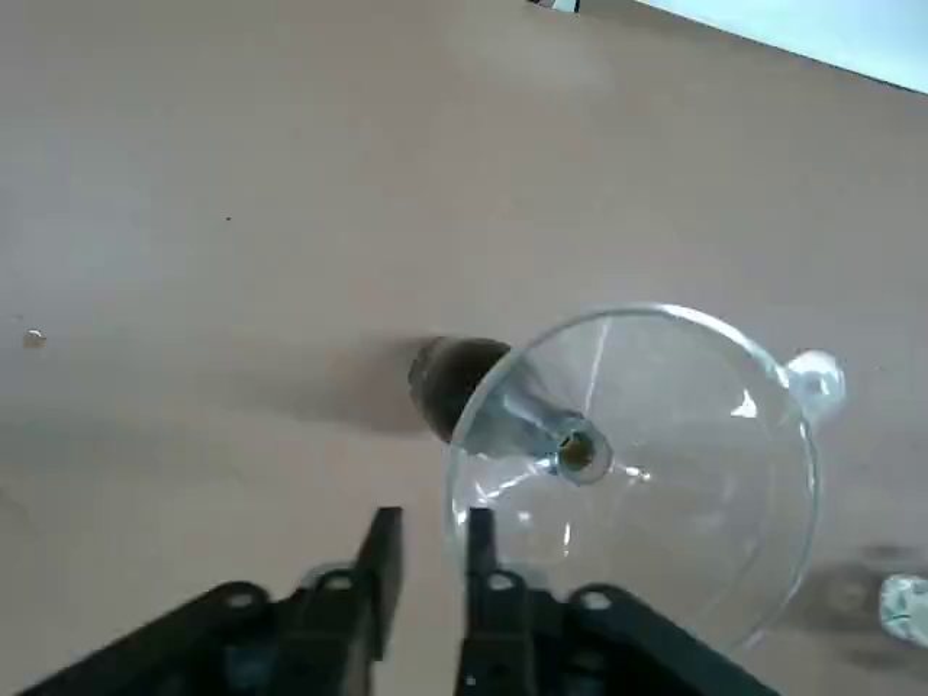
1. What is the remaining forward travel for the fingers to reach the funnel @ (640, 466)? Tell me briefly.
About 9.5 cm along the axis.
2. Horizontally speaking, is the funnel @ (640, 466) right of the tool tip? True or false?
true
